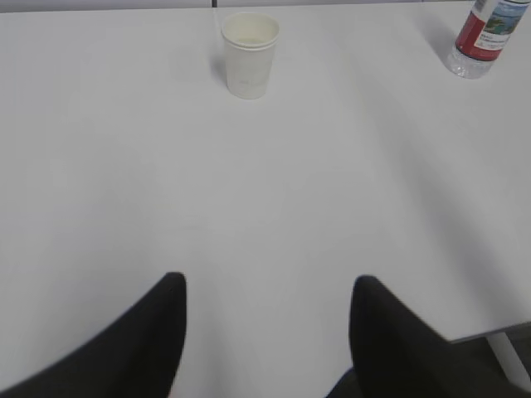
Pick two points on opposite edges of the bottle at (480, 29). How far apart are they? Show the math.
Physical span ≈ 5.8 cm
Edges: (466, 21), (504, 43)
Apparent span = √((504 - 466)² + (43 - 21)²) = 44 px
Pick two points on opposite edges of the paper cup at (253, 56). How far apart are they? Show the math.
Physical span ≈ 5.7 cm
Edges: (225, 50), (272, 60)
Apparent span = √((272 - 225)² + (60 - 50)²) = 48 px
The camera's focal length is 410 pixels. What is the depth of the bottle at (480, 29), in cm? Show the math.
Distance from the camera = focal length × physical span / apparent span = 410 × 5.8 / 44 = 54.0 cm
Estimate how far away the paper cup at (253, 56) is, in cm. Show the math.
Distance from the camera = focal length × physical span / apparent span = 410 × 5.7 / 48 = 48.7 cm
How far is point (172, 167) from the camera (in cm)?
44.5
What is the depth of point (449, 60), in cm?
61.2
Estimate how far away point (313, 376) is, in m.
0.322
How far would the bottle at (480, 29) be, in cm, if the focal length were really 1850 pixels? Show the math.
Distance from the camera = focal length × physical span / apparent span = 1850 × 5.8 / 44 = 243.9 cm
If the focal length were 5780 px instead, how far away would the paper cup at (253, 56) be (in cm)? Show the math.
Distance from the camera = focal length × physical span / apparent span = 5780 × 5.7 / 48 = 686.4 cm
